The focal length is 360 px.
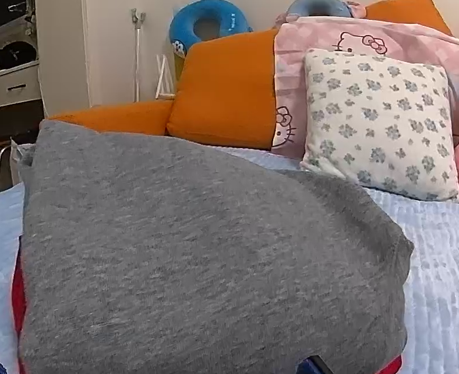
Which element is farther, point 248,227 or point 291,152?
point 291,152

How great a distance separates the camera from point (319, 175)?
294 millimetres

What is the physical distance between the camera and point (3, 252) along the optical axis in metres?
0.405

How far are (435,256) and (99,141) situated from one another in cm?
47.5

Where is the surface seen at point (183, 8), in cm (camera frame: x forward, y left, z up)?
(138.4, 15.2, 76.3)

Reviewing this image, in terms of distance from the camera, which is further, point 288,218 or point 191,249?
point 288,218

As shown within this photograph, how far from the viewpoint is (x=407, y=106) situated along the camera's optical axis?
0.778m

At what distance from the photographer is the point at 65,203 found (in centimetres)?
18.0

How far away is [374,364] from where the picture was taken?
0.182 metres

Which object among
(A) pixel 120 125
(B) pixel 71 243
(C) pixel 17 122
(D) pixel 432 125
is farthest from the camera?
(C) pixel 17 122

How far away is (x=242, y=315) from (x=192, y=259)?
1.48 inches

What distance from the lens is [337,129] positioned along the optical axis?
31.65 inches

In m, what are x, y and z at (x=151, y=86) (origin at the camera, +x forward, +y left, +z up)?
(1.470, 0.311, 0.435)

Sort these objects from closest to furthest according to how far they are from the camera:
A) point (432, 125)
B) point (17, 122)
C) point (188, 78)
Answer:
point (432, 125) < point (188, 78) < point (17, 122)

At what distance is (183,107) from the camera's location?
3.742 ft

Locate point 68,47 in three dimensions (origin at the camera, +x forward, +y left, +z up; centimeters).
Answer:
(119.8, 56.9, 55.8)

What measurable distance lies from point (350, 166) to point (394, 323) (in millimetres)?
633

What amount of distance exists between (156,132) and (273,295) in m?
1.017

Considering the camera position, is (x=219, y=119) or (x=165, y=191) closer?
(x=165, y=191)

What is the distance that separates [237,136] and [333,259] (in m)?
0.888

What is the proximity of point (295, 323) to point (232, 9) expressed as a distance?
4.616 ft

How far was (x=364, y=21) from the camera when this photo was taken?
1017 mm

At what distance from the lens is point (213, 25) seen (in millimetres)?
1363
